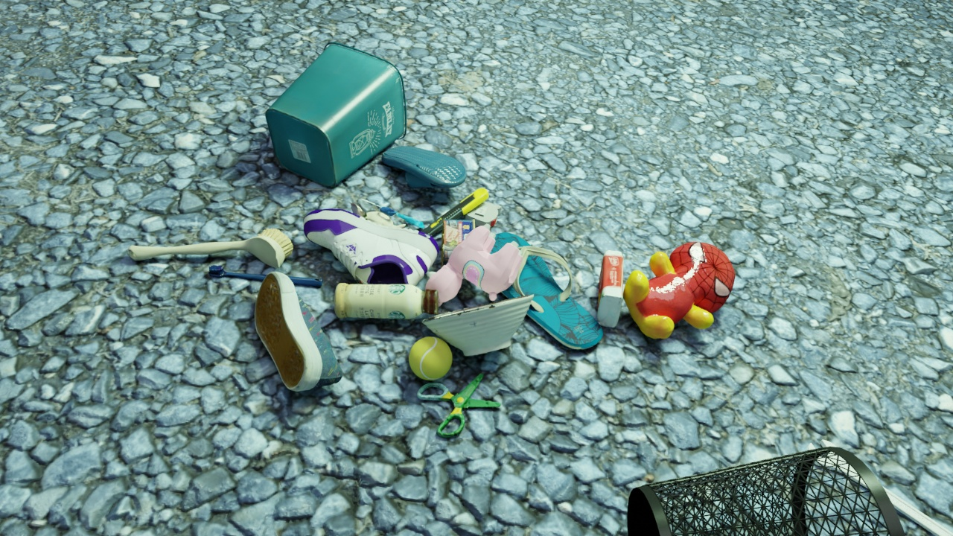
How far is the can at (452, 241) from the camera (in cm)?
122.2
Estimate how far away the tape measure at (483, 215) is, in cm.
131.4
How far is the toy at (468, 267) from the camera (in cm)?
113.2
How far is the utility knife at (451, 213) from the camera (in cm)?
128.5
